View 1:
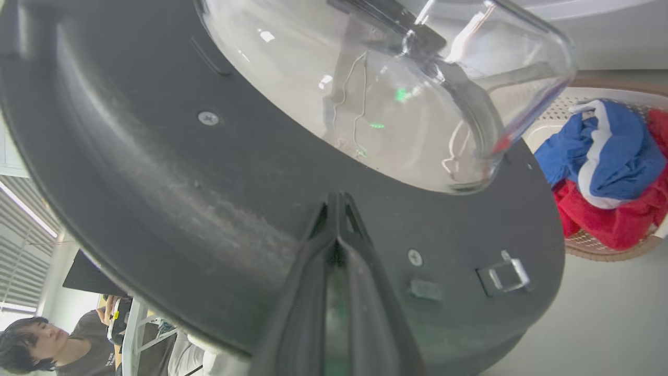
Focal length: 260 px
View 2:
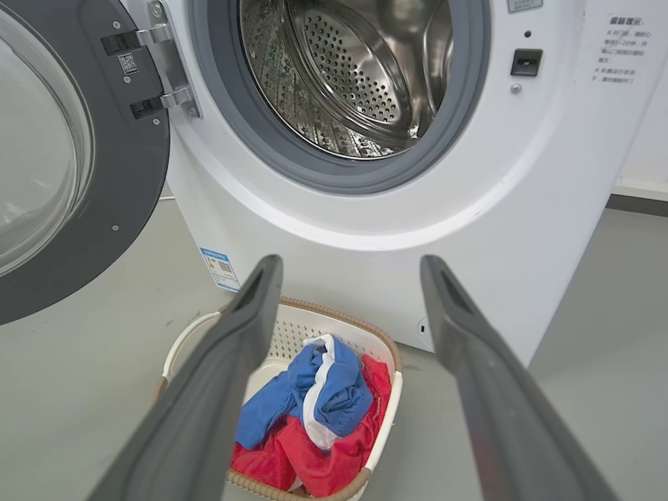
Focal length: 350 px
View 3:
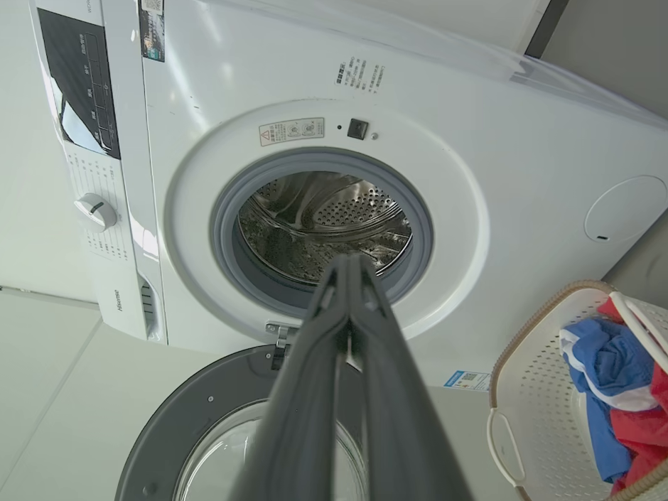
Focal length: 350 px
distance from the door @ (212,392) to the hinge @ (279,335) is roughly 14.5 centimetres
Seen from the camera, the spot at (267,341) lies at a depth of 68.7 centimetres.
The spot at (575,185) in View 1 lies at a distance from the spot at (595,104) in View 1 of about 12.3 centimetres.
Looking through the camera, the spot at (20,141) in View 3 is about 120.1 centimetres away.
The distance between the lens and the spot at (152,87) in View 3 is 38.7 centimetres.
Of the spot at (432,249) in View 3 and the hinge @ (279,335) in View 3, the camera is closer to the spot at (432,249) in View 3.
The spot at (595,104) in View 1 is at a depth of 36.1 centimetres.
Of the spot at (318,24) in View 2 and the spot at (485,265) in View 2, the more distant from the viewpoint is the spot at (318,24) in View 2.
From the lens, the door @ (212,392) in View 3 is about 59.5 centimetres away.
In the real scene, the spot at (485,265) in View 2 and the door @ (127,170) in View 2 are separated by 46.5 centimetres, point to point.
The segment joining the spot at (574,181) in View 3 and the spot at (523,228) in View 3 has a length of 8.7 centimetres.
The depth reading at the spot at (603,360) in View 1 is 40.0 centimetres.
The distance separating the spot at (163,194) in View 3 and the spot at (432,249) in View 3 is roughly 39.6 centimetres.
